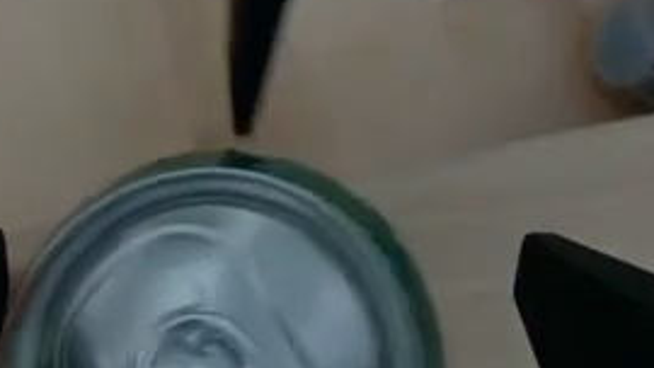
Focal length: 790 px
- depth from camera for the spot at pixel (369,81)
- Roughly 27.5 cm
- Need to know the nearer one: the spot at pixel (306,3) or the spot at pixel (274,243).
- The spot at pixel (274,243)
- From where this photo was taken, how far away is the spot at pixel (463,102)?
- Roughly 27.4 cm
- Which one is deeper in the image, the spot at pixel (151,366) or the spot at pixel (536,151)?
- The spot at pixel (536,151)
